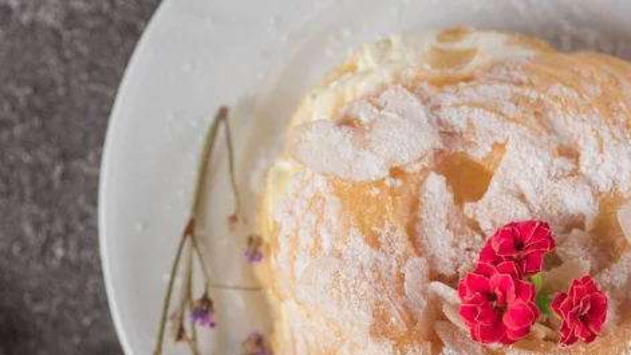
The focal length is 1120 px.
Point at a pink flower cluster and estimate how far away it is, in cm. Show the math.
Pixel: (519, 294)
Edges: (470, 272), (604, 319)
Apparent size = sqrt((604 - 470)^2 + (319 - 272)^2) = 142 px
Real size: about 2.7 cm
Distance = focal length * real size / apparent size = 1120 * 2.7 / 142 = 21.3 cm
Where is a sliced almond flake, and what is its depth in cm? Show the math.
Pixel: (335, 152)
Edges: (291, 134), (387, 173)
Apparent size = sqrt((387 - 291)^2 + (173 - 134)^2) = 104 px
Real size: about 2.2 cm
Distance = focal length * real size / apparent size = 1120 * 2.2 / 104 = 23.7 cm
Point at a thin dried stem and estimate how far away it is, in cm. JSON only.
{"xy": [184, 240], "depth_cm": 27.9}
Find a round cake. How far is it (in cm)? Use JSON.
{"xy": [430, 229], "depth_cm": 24.0}
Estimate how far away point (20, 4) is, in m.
0.32
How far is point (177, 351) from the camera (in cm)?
28.6
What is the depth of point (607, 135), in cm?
23.9
